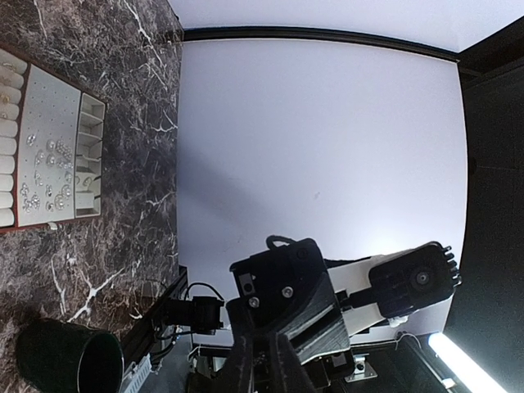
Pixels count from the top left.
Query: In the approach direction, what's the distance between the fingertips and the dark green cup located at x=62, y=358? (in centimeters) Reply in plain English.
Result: Measured along the approach axis, the fingertips are short of the dark green cup located at x=62, y=358 by 3.9 centimeters.
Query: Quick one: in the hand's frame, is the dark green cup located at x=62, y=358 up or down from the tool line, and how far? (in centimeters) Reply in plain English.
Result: The gripper's vertical error to the dark green cup located at x=62, y=358, expressed in its own frame, is 10.8 centimeters down.
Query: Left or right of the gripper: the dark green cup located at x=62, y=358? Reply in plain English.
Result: Horizontally, the dark green cup located at x=62, y=358 is offset from the gripper to the left.
